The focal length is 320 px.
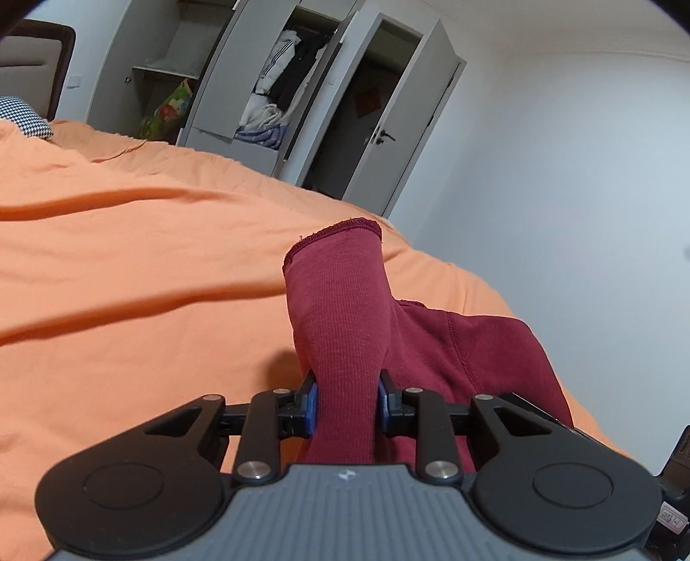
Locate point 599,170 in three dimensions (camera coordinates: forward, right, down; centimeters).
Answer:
(128.5, 142.8, -73.3)

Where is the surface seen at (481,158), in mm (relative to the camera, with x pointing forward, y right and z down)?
(2377, 1129, -1205)

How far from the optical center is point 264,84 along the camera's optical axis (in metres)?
2.171

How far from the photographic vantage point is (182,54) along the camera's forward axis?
2.189 m

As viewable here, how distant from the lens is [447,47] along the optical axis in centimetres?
187.2

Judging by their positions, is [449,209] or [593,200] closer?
[593,200]

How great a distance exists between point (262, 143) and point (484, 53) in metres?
2.284

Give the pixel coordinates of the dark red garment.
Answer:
(345,328)

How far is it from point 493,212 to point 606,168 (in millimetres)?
986

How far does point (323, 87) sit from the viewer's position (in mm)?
2223

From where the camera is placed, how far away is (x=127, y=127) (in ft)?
7.241

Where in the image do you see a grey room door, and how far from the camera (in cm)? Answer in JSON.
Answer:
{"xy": [414, 117], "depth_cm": 223.9}

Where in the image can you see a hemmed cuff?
[341,229]

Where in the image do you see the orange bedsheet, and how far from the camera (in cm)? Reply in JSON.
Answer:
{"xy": [130, 281], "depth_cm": 26.4}

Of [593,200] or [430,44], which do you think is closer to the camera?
[593,200]

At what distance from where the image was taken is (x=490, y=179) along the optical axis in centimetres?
222.4

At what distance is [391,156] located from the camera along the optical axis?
2.371 meters

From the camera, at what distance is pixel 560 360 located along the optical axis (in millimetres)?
1404

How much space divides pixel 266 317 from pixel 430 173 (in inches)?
112.27

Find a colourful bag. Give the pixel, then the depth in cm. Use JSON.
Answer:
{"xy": [170, 110], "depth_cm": 208.3}

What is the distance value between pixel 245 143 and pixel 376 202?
124.9cm

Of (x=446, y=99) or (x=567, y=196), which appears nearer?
(x=567, y=196)
